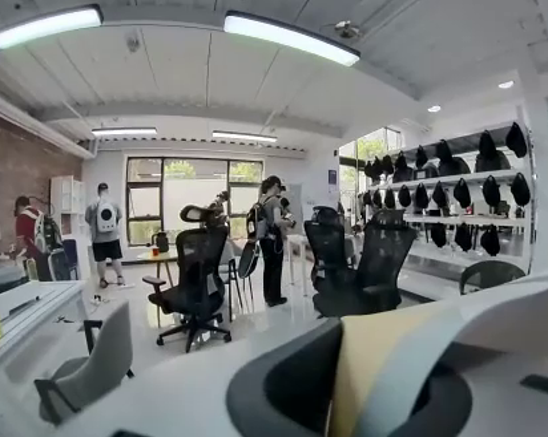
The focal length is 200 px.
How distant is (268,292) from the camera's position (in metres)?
2.41

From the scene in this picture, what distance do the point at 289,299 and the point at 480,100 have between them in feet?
22.64

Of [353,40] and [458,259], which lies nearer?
[458,259]

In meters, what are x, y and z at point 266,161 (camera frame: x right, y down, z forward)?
(-0.205, -1.356, 4.818)

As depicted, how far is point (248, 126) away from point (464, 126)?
20.852 ft

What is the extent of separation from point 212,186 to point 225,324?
10.909ft

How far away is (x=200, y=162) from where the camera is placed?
455.5cm

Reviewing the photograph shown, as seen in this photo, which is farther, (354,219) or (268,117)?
(354,219)

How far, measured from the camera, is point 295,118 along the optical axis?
3542mm

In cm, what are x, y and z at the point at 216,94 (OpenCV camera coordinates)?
(-94.1, -180.2, 282.8)

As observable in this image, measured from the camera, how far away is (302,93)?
268.5 cm

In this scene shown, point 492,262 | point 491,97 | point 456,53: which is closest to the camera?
point 492,262

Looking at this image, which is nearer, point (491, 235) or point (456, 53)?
point (491, 235)

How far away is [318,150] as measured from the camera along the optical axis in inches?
185.41

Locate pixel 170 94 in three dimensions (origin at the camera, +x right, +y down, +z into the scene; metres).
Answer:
(-1.616, -1.777, 2.754)

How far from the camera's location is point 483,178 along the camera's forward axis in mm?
1078

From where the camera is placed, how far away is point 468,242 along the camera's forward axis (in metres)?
1.17

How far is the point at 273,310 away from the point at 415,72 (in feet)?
11.03

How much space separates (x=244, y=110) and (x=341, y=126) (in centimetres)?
187.7

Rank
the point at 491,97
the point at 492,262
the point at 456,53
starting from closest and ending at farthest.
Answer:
the point at 492,262, the point at 456,53, the point at 491,97

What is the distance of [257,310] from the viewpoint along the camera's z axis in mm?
2223

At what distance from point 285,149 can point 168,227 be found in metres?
3.25

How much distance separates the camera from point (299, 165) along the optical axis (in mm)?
4999
